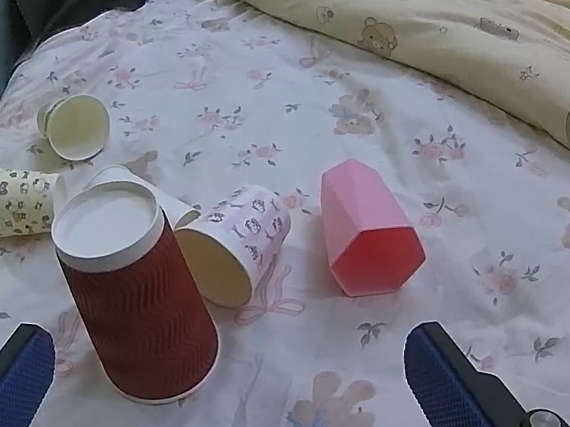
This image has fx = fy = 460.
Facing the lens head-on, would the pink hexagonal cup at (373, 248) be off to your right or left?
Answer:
left
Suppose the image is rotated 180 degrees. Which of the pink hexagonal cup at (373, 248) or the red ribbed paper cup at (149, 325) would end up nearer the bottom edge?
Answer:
the pink hexagonal cup
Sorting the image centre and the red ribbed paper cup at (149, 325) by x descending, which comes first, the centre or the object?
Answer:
the centre
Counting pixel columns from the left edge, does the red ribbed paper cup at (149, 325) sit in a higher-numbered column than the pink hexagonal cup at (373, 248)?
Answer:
no
